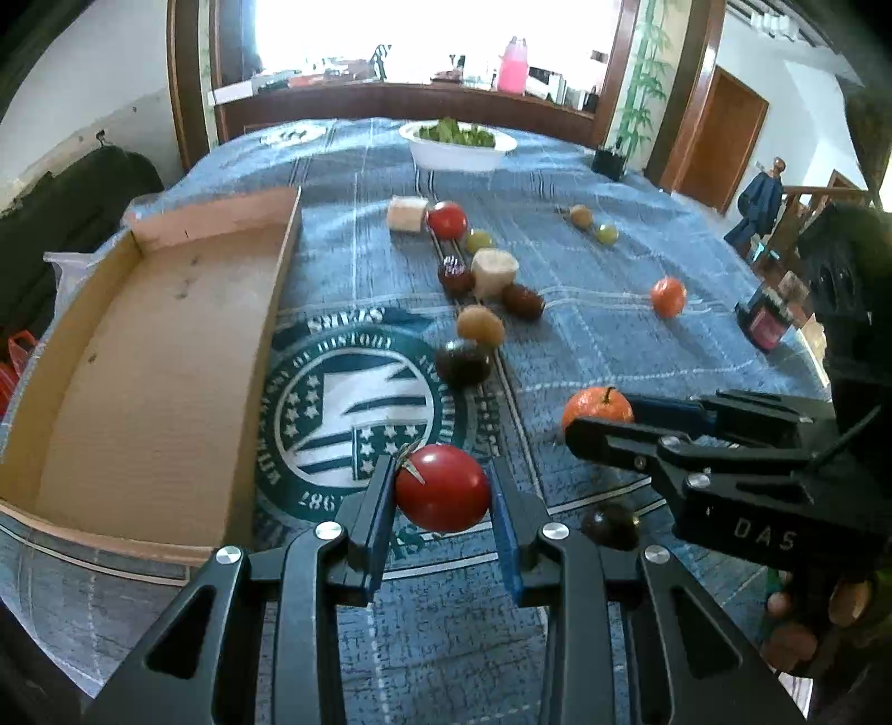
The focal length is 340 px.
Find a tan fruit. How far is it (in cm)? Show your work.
Pixel: (480, 327)
Endpoints: (458, 315), (504, 336)
Size in pixels = √((504 - 458)² + (336 - 315)²) = 51 px
Actual size ≈ 2.9 cm
Distance = focal length × actual size / size in pixels = 340 × 2.9 / 51 = 19.3 cm
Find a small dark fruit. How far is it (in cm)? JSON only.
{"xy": [611, 525], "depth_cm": 12.3}
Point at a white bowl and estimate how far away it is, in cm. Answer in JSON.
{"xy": [457, 162], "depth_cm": 33.9}
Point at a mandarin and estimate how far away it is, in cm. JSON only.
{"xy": [594, 405], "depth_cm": 14.5}
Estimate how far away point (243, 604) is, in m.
0.054
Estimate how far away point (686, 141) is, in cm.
58.9
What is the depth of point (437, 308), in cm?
21.9
